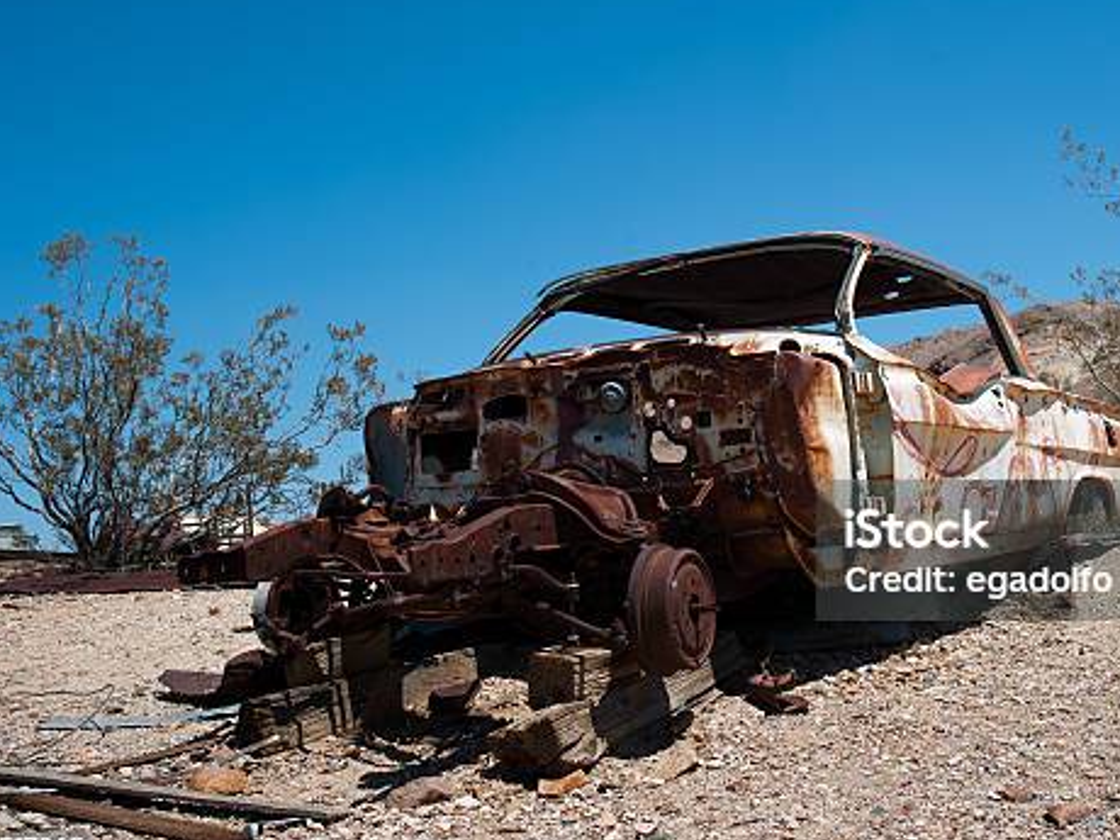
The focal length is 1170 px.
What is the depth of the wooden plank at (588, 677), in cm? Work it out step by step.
Opposite edges: (527, 691), (637, 670)
Physical size: about 39.4 cm
Size in pixels = sqrt((637 - 527)^2 + (691 - 670)^2) = 112 px
Depth = focal length * physical size / size in pixels = 1170 * 39.4 / 112 = 411.6 cm
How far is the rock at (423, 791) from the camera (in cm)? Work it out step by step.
Opposite edges: (384, 801), (453, 784)
Physical size: about 23.3 cm
Size in pixels = sqrt((453 - 384)^2 + (801 - 784)^2) = 71 px
Depth = focal length * physical size / size in pixels = 1170 * 23.3 / 71 = 384.0 cm
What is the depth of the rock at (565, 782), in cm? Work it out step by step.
Opposite edges: (536, 792), (589, 777)
Physical size: about 17.7 cm
Size in pixels = sqrt((589 - 536)^2 + (792 - 777)^2) = 55 px
Depth = focal length * physical size / size in pixels = 1170 * 17.7 / 55 = 376.5 cm
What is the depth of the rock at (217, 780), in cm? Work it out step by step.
Opposite edges: (187, 777), (249, 782)
Physical size: about 21.5 cm
Size in pixels = sqrt((249 - 187)^2 + (782 - 777)^2) = 62 px
Depth = focal length * physical size / size in pixels = 1170 * 21.5 / 62 = 405.7 cm
